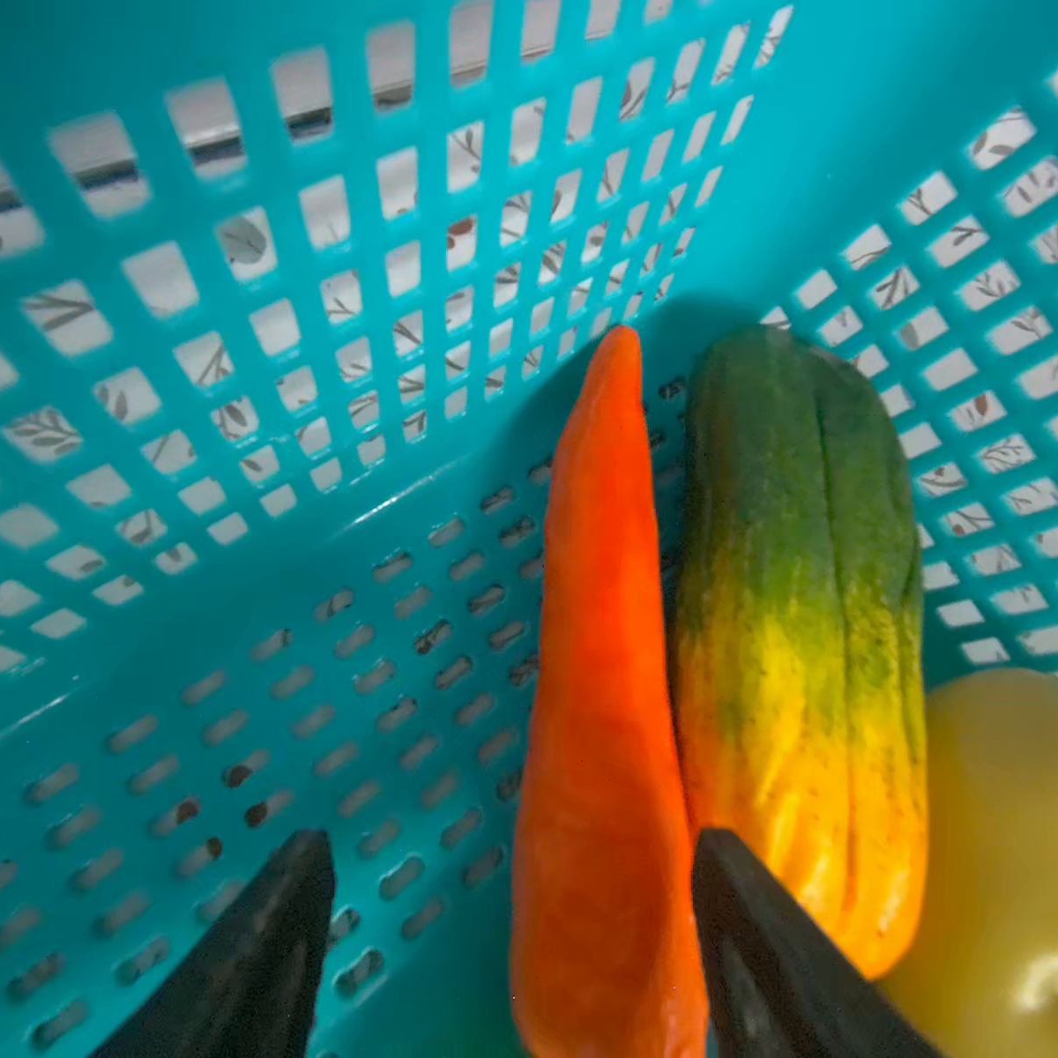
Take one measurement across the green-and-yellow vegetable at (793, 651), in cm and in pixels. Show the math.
Physical size ≈ 4.9 cm
Edge pixels: (671, 655), (921, 648)
Size in the image = √((921 - 671)² + (655 - 648)²) = 250 px
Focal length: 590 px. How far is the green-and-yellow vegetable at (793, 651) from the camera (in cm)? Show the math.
Distance = focal length · physical size / size in the image = 590 · 4.9 / 250 = 11.6 cm
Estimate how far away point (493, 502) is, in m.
0.148
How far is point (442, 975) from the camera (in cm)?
12.4
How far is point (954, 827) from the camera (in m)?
0.114
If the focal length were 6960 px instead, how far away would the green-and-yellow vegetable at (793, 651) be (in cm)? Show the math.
Distance = focal length · physical size / size in the image = 6960 · 4.9 / 250 = 136.4 cm
